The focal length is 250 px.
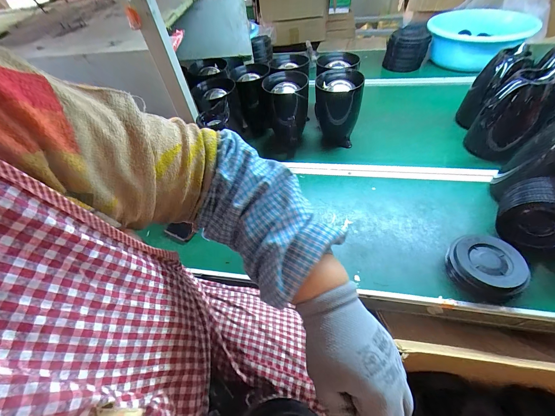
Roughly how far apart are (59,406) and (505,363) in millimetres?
600

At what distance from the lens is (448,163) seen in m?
0.765

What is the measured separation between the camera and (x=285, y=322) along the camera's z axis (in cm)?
38.0

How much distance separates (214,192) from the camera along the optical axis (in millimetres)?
259

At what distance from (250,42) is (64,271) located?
1.121m

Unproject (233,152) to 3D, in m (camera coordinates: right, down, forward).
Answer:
(-0.048, -0.061, 0.270)

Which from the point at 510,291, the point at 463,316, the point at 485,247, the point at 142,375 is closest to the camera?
the point at 142,375

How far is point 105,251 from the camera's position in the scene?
18.9cm

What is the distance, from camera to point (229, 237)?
0.260 metres

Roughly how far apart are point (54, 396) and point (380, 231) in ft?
1.871

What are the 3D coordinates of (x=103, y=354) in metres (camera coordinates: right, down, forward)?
(-0.126, 0.107, 0.180)

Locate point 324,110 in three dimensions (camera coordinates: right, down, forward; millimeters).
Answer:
(149, -308, 782)

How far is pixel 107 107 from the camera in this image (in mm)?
207

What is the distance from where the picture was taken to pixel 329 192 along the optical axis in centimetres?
65.7

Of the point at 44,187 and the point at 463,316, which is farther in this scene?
the point at 463,316

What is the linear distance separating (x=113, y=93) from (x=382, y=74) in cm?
126.6

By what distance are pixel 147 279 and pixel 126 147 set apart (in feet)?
0.383

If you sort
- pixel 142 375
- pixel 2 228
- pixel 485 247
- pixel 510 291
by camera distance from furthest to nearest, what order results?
pixel 485 247 > pixel 510 291 > pixel 142 375 > pixel 2 228

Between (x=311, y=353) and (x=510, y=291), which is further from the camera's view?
(x=510, y=291)

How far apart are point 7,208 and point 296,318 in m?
0.352

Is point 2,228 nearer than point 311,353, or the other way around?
point 2,228

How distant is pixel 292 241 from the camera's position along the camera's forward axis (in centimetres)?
22.0

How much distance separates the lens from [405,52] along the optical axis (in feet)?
3.524
